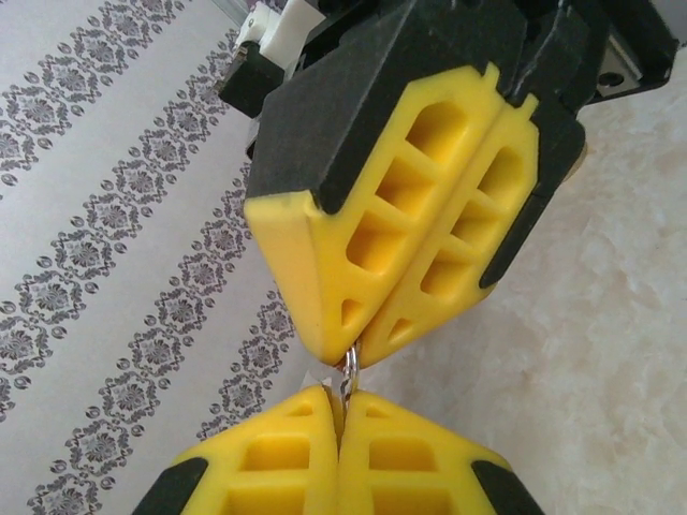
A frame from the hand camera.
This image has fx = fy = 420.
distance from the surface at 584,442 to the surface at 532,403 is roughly 2.0 in
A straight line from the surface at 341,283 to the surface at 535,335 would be 14.4 in long.
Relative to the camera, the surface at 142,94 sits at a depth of 23.1 in.
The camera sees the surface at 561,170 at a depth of 3.4 in.
